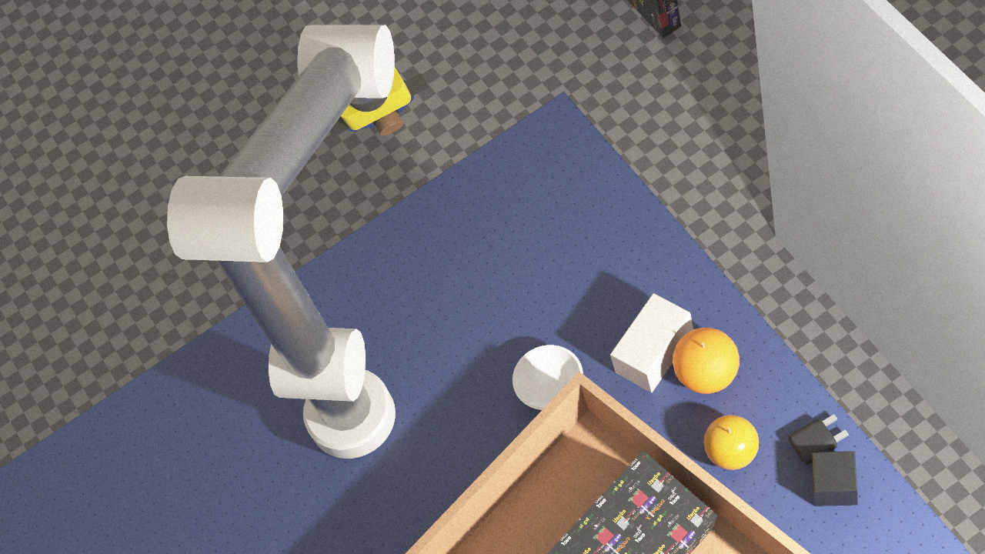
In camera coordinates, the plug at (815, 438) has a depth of 1.94 meters.
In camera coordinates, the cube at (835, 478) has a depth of 1.89 meters.
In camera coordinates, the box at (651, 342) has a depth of 2.00 meters.
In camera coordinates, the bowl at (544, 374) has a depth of 2.05 meters.
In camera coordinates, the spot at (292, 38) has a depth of 3.30 meters.
